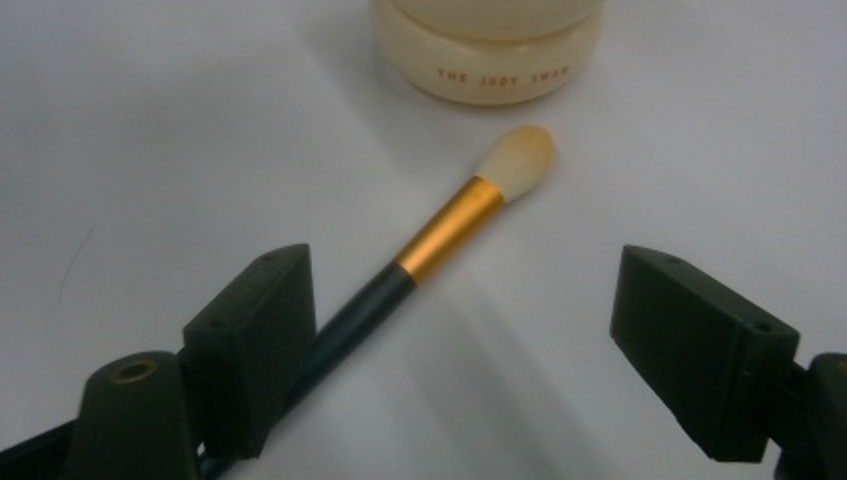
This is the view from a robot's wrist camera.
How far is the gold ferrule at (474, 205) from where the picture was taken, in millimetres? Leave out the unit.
152
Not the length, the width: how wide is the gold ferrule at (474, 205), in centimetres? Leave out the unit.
1.3
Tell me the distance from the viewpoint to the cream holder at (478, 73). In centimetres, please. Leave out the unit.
16.7
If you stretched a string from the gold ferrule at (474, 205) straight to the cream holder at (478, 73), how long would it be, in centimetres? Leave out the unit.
5.4
